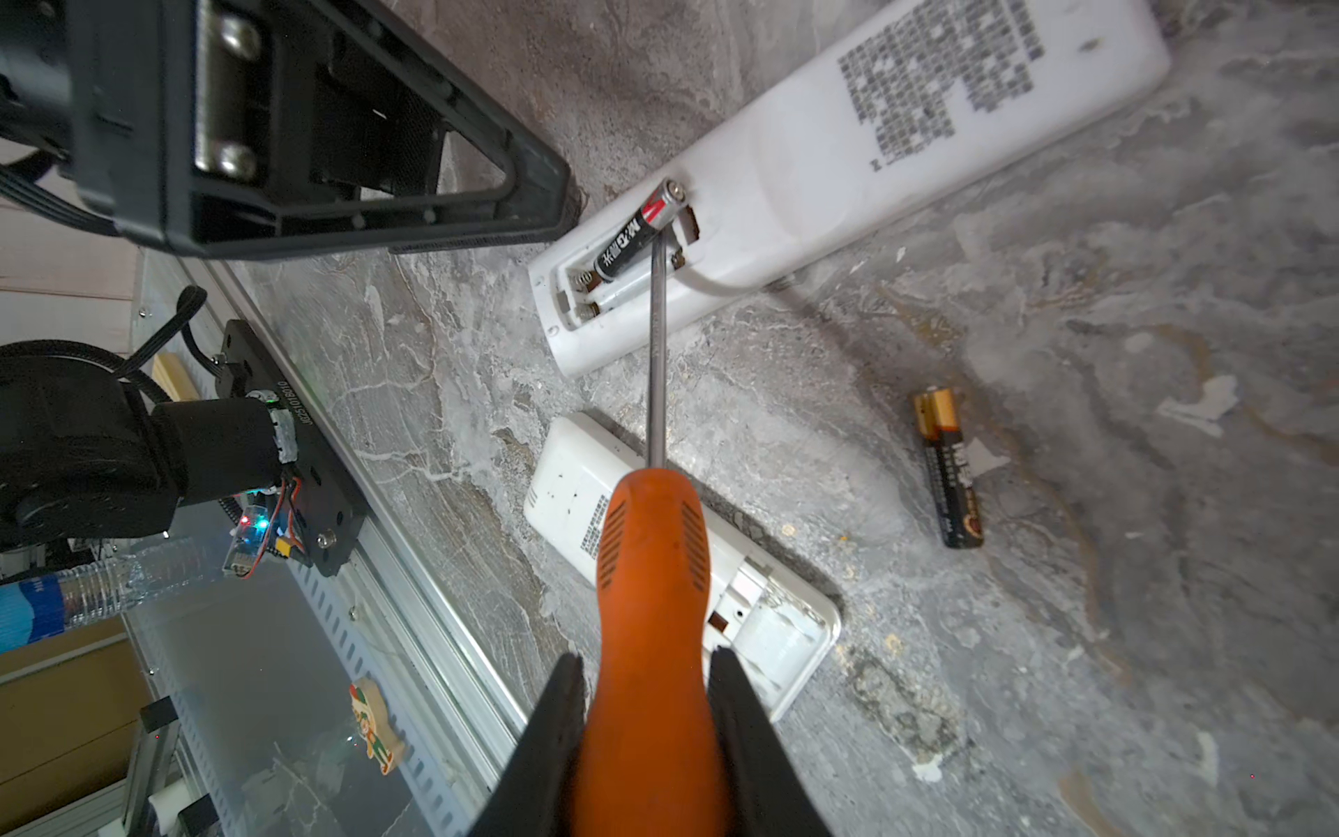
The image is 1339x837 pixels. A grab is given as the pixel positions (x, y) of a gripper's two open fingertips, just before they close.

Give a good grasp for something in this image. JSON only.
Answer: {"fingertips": [[885, 472], [1016, 455]]}

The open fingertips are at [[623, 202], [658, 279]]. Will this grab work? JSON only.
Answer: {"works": true}

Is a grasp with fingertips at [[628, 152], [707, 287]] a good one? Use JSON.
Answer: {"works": true}

